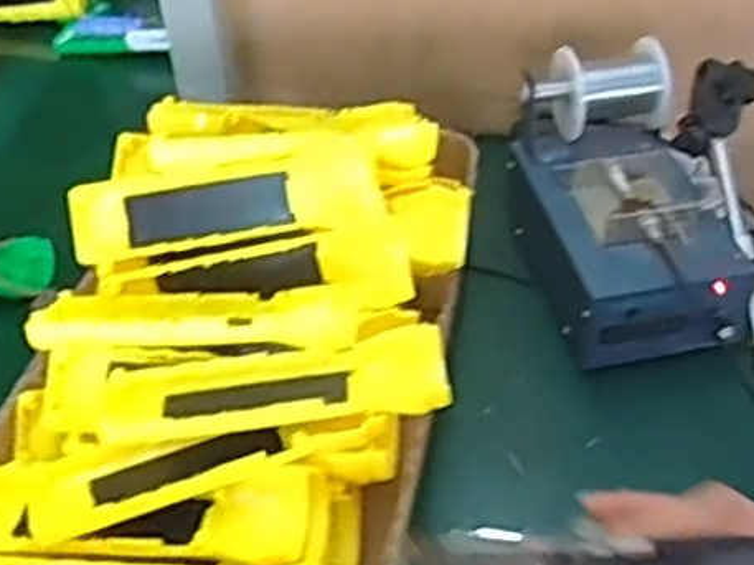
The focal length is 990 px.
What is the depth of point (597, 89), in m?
0.673
